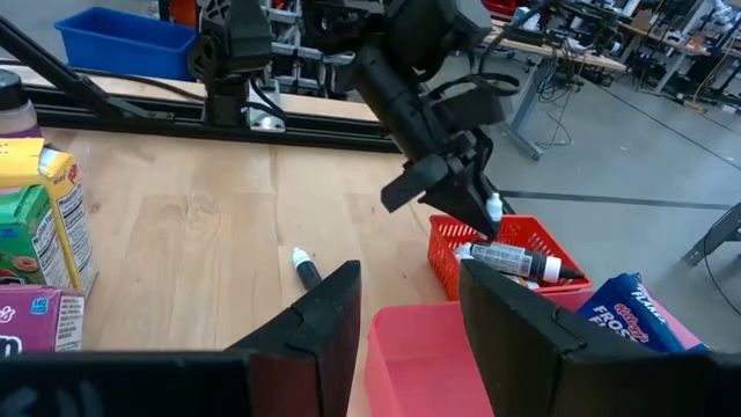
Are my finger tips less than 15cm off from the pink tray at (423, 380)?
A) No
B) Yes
A
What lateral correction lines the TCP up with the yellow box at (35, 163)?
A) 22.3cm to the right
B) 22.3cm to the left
B
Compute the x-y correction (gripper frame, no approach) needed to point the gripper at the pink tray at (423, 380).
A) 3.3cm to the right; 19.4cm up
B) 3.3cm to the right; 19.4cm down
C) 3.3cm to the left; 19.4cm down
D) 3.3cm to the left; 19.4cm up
B
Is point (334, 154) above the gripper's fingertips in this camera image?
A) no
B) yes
B
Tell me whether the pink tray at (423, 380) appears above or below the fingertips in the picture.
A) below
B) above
A
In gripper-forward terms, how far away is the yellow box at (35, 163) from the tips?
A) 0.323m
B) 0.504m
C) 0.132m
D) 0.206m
C
